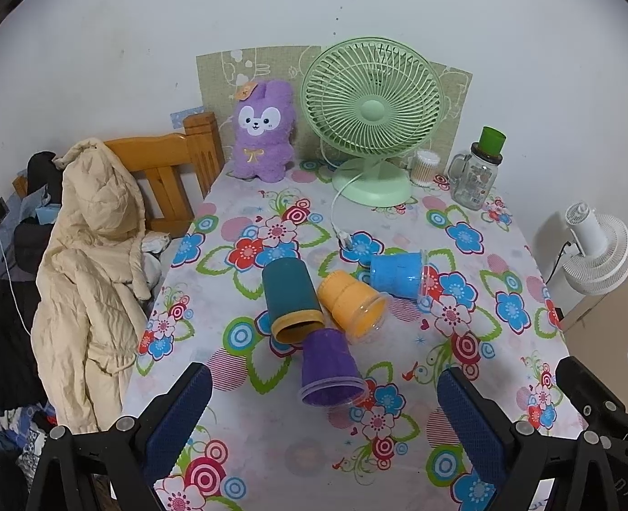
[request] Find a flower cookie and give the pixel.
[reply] I don't see any flower cookie in this image.
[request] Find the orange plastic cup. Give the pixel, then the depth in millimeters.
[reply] (351, 304), 319 mm
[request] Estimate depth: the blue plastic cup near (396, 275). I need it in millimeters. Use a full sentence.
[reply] From where the picture was taken, the blue plastic cup near (396, 275) is about 364 mm away.
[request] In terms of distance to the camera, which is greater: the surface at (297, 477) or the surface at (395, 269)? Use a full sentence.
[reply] Between the surface at (297, 477) and the surface at (395, 269), the greater distance from the camera belongs to the surface at (395, 269).
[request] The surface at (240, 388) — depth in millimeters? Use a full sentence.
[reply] The distance between the lens and the surface at (240, 388) is 311 mm.
